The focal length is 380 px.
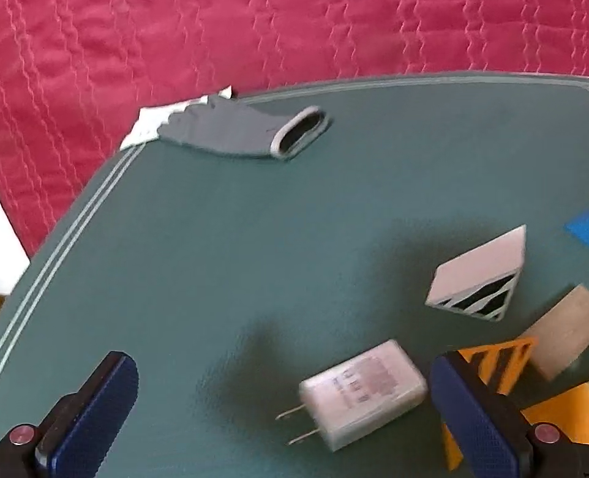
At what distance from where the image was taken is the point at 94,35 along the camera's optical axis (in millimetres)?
454

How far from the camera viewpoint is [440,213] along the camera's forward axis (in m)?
0.238

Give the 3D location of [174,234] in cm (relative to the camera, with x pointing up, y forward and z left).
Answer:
(0.4, 27.2, 9.0)

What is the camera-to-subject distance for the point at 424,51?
0.462m

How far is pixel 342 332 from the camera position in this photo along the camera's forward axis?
18.1 centimetres

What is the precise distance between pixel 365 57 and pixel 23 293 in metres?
0.491

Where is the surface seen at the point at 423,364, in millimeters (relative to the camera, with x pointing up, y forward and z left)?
(-57, 159, -59)

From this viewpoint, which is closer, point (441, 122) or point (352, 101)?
point (441, 122)

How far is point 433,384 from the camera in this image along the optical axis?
0.341 ft

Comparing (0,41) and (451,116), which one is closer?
(451,116)

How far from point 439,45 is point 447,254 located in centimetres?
39.3

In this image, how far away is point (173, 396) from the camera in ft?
0.544

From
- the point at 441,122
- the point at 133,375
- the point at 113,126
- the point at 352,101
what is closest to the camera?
the point at 133,375

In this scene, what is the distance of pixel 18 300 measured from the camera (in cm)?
24.1

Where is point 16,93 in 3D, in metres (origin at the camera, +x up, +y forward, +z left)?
(0.262, 0.500, 0.491)

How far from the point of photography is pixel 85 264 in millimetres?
263

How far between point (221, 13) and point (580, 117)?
0.472 meters

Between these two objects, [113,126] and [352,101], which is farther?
[113,126]

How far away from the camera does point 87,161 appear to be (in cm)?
57.3

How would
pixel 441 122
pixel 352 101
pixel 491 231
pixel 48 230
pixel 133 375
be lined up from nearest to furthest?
1. pixel 133 375
2. pixel 491 231
3. pixel 441 122
4. pixel 352 101
5. pixel 48 230

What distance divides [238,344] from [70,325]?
0.123 m

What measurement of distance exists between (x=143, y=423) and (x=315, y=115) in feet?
0.994

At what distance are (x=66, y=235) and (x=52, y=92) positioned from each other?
14.51 inches
